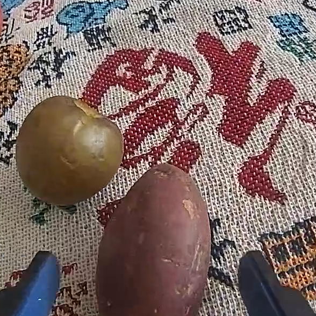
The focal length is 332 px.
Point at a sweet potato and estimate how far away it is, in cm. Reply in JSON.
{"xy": [153, 274], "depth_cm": 10.0}
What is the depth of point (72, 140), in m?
0.125
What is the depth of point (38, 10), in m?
0.257
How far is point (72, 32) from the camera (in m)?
0.228
